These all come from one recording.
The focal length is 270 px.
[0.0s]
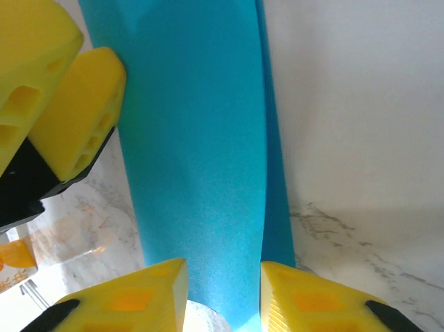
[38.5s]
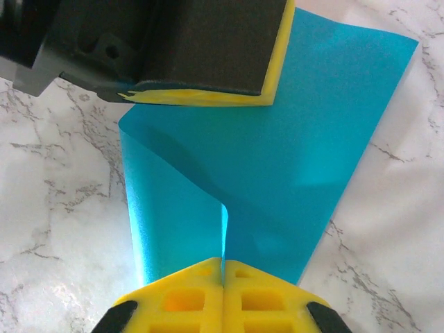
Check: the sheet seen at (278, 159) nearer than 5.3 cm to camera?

no

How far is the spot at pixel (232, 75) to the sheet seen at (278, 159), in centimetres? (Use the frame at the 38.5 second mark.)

approx. 4.8 cm

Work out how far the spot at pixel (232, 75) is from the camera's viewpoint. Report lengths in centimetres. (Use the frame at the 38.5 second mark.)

approx. 7.5 cm

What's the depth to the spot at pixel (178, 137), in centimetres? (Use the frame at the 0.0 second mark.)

approx. 11.8 cm

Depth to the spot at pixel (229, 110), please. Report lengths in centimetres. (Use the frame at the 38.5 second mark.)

approx. 12.2 cm

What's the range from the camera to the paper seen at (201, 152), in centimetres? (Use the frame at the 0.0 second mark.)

approx. 11.2 cm

